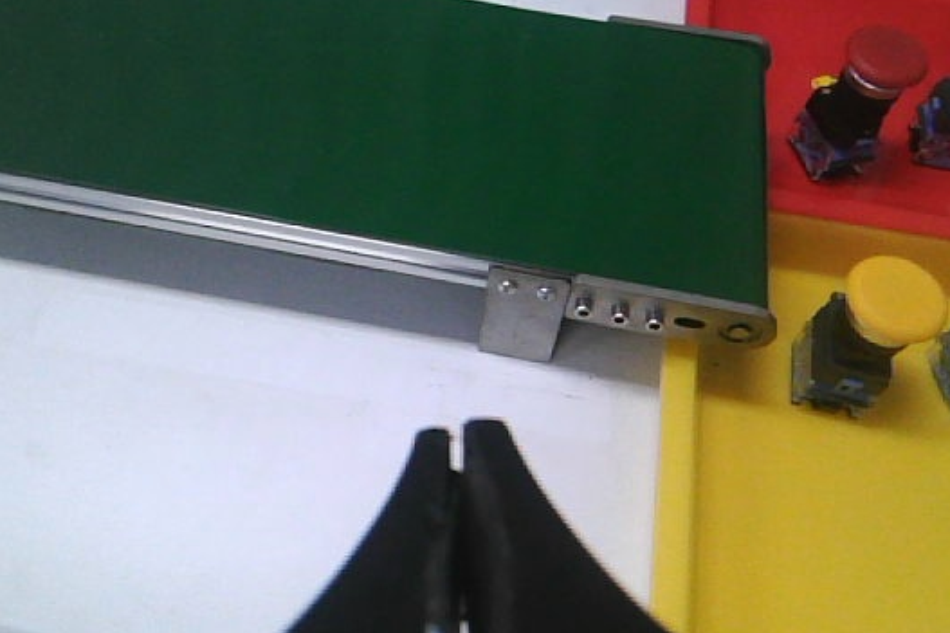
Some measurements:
the yellow tray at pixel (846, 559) distance from fingertips = 0.298 meters
the red button at pixel (886, 56) distance from fingertips = 0.373 meters
the yellow button at pixel (898, 307) distance from fingertips = 0.273 meters
